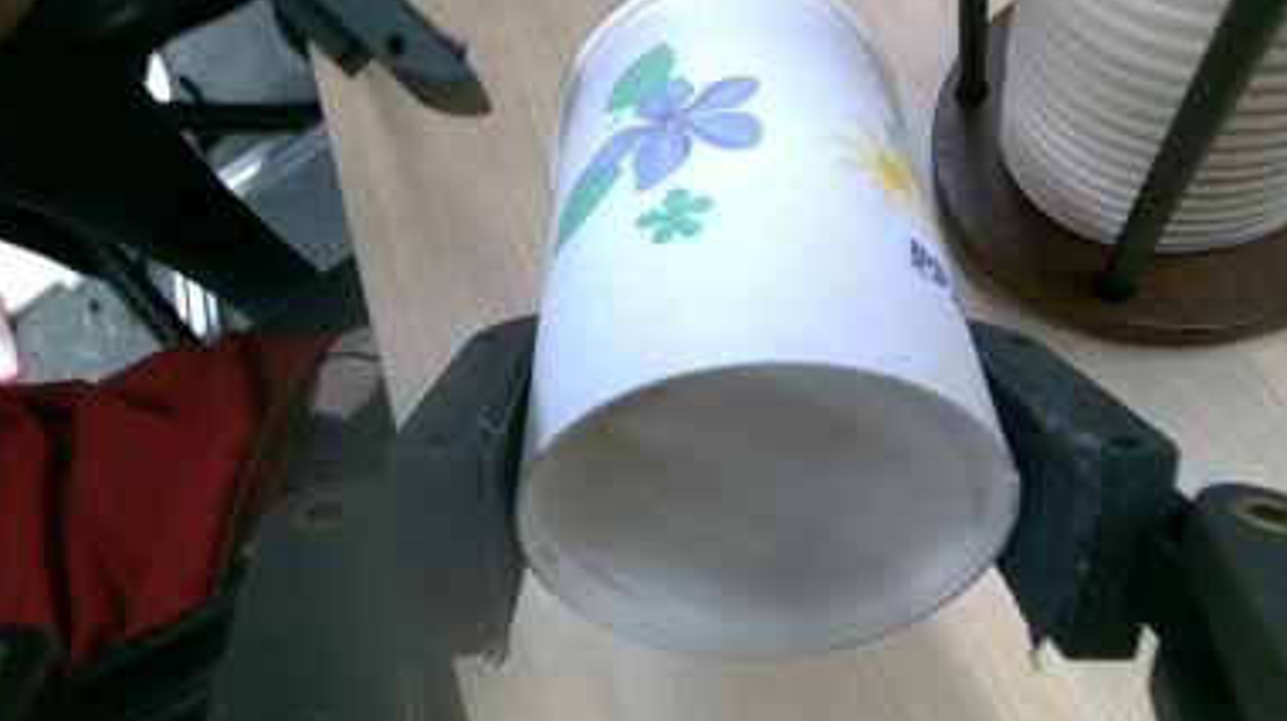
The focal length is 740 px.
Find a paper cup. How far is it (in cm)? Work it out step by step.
Pixel: (767, 499)
Edges: (535, 383), (942, 254)
Apparent span = sqrt((942 - 535)**2 + (383 - 254)**2) = 427 px
Real span ~ 4.2 cm
Distance from the camera = focal length * real span / apparent span = 740 * 4.2 / 427 = 7.3 cm
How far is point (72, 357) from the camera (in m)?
1.29
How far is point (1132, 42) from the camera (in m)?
0.12
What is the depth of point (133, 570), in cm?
27.3
